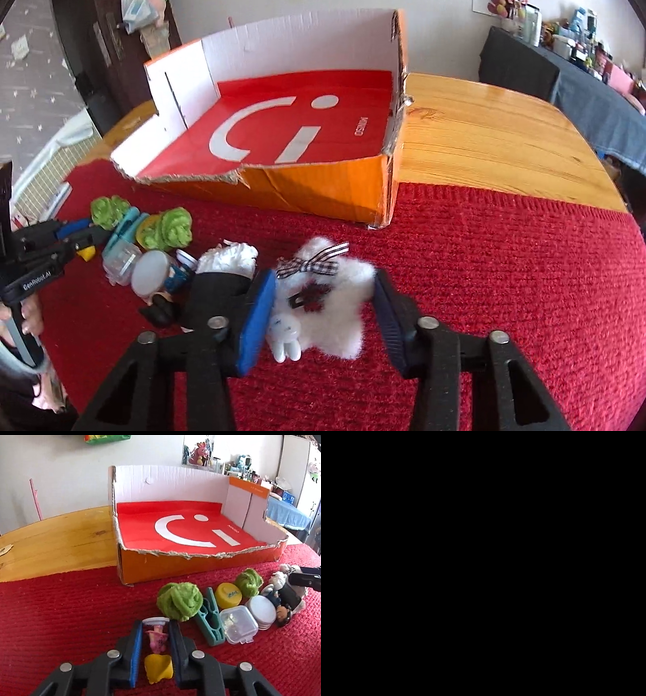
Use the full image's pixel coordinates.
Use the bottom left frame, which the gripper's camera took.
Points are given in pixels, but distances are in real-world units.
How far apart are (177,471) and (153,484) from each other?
63 millimetres

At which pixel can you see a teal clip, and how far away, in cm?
(212,620), 12.8 cm

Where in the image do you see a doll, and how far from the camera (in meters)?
[284, 612], 0.129 meters

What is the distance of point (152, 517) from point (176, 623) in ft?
0.807

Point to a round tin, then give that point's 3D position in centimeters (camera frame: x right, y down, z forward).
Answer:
(263, 611), at (10.9, 4.4, 13.5)

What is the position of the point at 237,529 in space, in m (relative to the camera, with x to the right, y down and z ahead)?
(0.169, -0.083, 0.313)

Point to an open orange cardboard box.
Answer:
[207,563]

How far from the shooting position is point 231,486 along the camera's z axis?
0.326 metres

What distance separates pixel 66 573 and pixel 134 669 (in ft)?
0.507

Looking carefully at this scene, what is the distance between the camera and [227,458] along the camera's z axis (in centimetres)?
116.5

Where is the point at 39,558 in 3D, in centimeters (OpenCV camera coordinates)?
(-19.0, -1.6, 19.8)

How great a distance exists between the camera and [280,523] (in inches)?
36.86

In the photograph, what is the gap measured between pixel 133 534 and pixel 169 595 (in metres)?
0.162

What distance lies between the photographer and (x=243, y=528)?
12.48 inches

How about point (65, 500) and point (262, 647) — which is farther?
point (65, 500)

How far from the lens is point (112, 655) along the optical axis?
70 millimetres

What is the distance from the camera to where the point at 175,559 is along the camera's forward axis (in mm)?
148

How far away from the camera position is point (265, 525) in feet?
0.839

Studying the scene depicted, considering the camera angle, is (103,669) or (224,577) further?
(224,577)

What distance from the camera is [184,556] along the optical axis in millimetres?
141

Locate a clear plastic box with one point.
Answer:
[239, 623]

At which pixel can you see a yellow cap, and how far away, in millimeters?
(229, 595), 150 millimeters

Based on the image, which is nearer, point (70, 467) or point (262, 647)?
point (262, 647)
